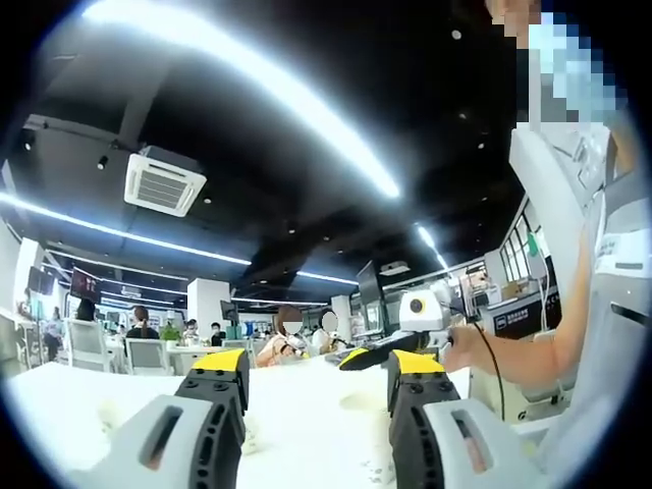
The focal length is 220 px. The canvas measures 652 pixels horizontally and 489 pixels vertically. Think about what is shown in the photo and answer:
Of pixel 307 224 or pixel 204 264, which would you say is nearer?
pixel 307 224

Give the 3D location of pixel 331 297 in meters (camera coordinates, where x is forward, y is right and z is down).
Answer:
(7.036, 0.268, 1.368)

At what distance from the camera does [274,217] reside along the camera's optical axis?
10.562 feet

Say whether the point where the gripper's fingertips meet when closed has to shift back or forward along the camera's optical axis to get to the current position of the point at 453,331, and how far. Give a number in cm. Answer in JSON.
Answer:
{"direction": "forward", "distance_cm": 15.3}

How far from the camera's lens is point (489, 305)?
2.635 meters

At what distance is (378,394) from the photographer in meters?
0.218

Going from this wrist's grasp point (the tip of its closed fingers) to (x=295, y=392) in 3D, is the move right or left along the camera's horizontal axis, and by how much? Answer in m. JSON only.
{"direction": "left", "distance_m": 0.095}

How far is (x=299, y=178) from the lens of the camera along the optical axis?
98.80 inches

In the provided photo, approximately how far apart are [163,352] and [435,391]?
2.266m

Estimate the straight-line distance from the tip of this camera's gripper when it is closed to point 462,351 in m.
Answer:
0.284

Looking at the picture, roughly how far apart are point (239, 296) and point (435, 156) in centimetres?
612.2

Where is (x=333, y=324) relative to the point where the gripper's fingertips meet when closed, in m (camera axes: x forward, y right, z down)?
(2.400, 0.126, 0.773)

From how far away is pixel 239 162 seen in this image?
2.081 meters

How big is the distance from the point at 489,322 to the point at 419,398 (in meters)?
3.296

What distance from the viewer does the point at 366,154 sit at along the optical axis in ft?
7.141

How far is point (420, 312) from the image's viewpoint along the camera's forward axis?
293 millimetres

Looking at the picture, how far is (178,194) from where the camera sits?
6.498ft

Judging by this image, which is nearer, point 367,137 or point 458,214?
point 367,137

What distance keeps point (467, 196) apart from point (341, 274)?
13.428ft

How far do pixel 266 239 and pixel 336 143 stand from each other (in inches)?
91.07

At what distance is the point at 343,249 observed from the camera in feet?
15.249

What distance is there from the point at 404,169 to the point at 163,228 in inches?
149.98

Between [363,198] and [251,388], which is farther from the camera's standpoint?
[363,198]

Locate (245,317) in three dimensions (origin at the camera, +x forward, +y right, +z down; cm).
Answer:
(646.2, -254.3, 196.7)

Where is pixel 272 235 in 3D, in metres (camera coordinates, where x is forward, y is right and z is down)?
(3.713, -0.899, -0.366)

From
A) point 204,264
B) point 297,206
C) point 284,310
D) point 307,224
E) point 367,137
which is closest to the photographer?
point 284,310

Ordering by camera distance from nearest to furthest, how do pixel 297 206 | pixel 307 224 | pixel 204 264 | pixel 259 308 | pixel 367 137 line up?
1. pixel 367 137
2. pixel 297 206
3. pixel 307 224
4. pixel 204 264
5. pixel 259 308
